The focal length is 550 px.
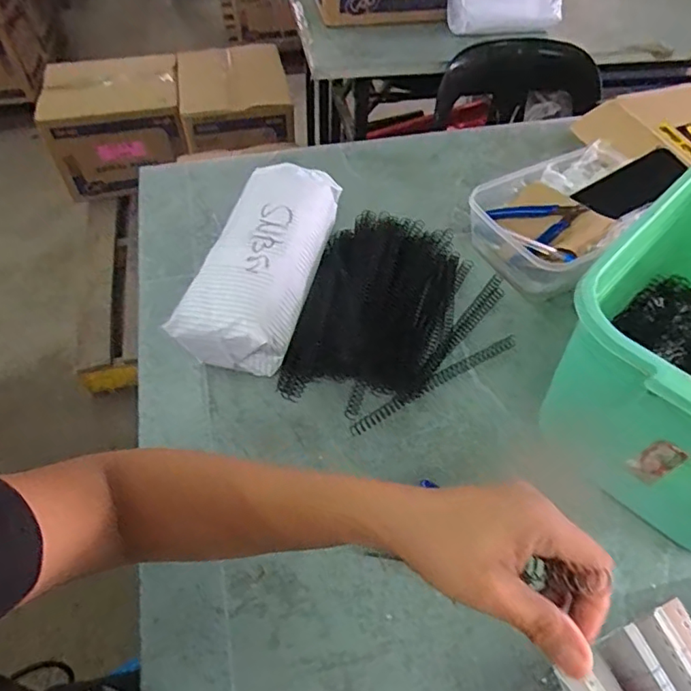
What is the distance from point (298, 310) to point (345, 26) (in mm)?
1159

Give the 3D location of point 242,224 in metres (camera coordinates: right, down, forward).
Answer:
(-0.112, -0.131, 0.600)

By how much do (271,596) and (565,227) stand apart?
529 millimetres

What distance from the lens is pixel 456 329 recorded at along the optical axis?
0.606m

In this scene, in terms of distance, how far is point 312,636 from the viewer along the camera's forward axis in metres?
0.421

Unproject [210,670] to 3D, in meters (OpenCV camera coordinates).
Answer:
(-0.102, 0.245, 0.408)

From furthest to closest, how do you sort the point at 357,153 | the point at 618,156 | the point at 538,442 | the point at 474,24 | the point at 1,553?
the point at 474,24 > the point at 357,153 > the point at 618,156 > the point at 538,442 > the point at 1,553

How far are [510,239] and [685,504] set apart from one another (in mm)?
350

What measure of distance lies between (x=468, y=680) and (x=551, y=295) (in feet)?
1.339

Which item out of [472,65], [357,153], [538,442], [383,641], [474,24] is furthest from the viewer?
[474,24]

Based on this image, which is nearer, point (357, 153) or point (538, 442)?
point (538, 442)

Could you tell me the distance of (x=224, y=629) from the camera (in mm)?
423

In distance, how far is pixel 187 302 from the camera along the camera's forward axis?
1.756ft

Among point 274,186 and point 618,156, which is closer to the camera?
point 274,186

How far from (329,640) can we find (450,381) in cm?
26.9

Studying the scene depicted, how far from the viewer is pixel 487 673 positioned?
0.402 meters

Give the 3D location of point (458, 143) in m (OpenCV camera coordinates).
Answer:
(0.177, -0.315, 0.856)

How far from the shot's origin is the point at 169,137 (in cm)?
192.0

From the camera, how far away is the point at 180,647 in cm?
41.8

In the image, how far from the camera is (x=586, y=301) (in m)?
0.391

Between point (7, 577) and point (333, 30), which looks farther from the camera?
point (333, 30)

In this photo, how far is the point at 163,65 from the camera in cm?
215.7

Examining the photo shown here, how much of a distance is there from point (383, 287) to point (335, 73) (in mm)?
947
